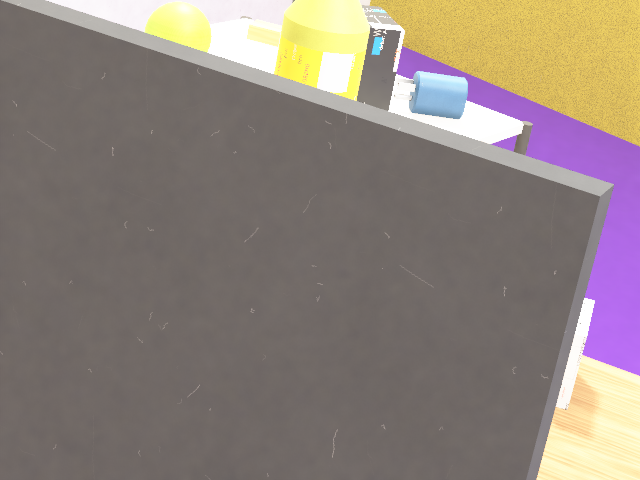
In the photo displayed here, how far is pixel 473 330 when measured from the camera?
70.3 cm

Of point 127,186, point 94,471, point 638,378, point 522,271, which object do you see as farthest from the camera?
point 638,378

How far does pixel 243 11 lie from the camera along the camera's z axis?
205.69 inches

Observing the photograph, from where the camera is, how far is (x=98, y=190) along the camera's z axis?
2.530ft

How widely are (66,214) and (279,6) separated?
4.616m

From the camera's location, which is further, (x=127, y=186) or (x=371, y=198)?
(x=127, y=186)

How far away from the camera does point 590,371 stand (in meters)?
1.501

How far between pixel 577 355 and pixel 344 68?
36.4cm

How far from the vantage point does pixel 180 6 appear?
1362 mm

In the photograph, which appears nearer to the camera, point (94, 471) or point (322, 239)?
point (322, 239)

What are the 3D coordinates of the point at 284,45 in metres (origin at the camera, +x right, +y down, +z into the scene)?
(-0.026, -0.143, 1.202)

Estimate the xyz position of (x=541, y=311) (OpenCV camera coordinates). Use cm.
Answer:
(9.3, 3.0, 68.6)

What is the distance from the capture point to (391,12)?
18.402 feet

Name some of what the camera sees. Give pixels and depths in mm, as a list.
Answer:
- plug (434,94): 1377 mm

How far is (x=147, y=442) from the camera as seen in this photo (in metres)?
0.800

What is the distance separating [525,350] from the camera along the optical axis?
2.279 feet

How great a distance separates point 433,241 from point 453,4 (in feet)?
15.750

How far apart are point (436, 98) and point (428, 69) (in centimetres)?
404.5
